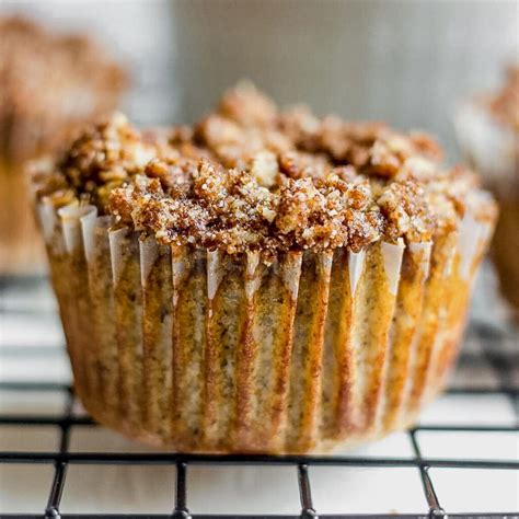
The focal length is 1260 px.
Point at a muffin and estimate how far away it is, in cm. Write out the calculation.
Location: (258, 275)
Opposite edges: (52, 272), (472, 278)
Size in pixels = sqrt((472 - 52)**2 + (278 - 272)**2) = 420 px
Physical size ~ 6.4 cm
Depth = focal length * physical size / size in pixels = 1260 * 6.4 / 420 = 19.2 cm
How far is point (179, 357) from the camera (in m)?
0.19
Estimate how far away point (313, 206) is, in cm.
18.0
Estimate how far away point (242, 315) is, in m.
0.18
